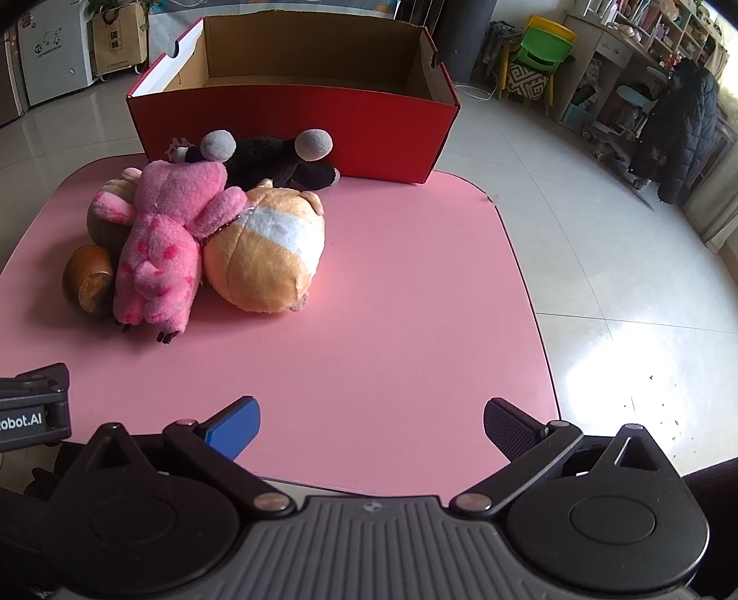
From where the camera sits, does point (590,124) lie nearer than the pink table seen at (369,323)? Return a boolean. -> False
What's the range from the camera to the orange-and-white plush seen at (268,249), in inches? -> About 8.4 in.
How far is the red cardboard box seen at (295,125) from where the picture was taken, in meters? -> 0.252 m from the camera.
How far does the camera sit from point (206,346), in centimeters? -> It's 21.8 cm away.
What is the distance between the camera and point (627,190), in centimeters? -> Depth: 127.0 cm.
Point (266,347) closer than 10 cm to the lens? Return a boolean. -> False
